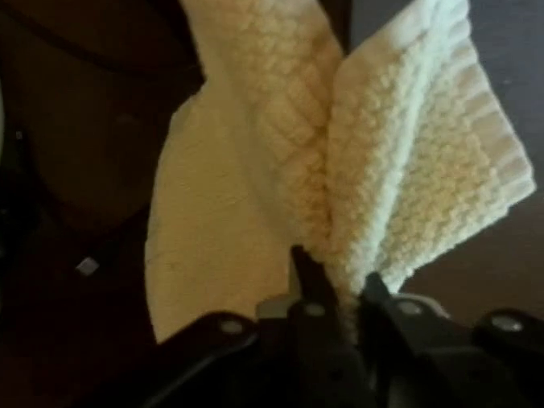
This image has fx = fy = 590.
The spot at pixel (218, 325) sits 12 centimetres from the camera.
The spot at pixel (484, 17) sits 31 centimetres from the camera.
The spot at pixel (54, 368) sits 42 centimetres from the camera.
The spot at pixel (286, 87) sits 15 centimetres from the camera.
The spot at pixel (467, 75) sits 15 centimetres from the camera.
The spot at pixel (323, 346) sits 11 centimetres from the camera.
